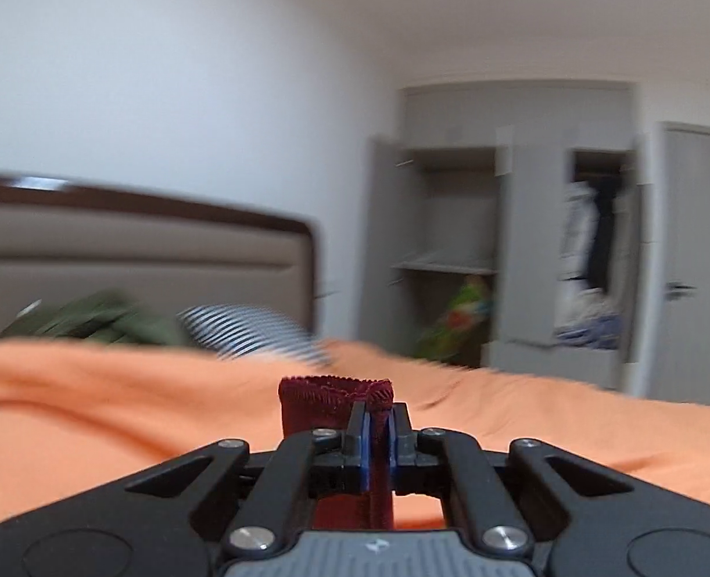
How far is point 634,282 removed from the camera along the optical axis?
7.145 ft

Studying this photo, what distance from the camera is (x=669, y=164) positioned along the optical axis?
2.093 m

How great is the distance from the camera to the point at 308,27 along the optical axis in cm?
218.1

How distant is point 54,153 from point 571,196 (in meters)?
2.882

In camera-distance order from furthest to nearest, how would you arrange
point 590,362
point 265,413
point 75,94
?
point 590,362 > point 75,94 > point 265,413

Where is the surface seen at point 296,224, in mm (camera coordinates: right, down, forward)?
(-283, -312, 2080)

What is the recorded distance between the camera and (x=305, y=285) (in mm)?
2132

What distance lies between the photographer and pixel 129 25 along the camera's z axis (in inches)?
53.57

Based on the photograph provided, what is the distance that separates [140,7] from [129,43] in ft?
0.572

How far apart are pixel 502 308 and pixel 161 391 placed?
99.51 inches

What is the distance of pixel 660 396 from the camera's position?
214.0 cm

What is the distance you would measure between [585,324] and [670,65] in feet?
6.116

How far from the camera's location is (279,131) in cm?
215.6

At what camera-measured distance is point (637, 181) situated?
85.07 inches

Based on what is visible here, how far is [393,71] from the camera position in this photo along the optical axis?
288.6 cm

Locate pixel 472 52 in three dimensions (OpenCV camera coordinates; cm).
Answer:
(83.1, -172.7, 274.8)

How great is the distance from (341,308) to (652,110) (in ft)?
7.947

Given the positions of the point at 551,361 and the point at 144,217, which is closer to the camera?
the point at 144,217

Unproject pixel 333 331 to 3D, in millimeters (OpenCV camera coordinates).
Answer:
(-137, 268, 2716)

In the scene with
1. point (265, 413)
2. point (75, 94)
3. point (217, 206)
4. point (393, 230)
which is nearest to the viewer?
point (265, 413)

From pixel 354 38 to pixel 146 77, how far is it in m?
1.500

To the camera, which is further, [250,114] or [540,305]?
[540,305]
